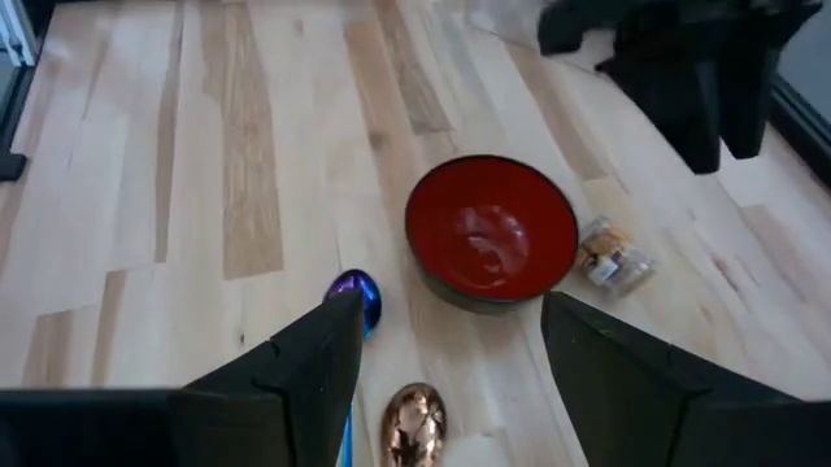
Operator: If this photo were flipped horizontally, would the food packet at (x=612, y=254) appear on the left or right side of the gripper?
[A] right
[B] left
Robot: B
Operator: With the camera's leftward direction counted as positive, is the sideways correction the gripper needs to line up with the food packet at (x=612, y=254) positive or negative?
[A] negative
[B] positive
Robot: A
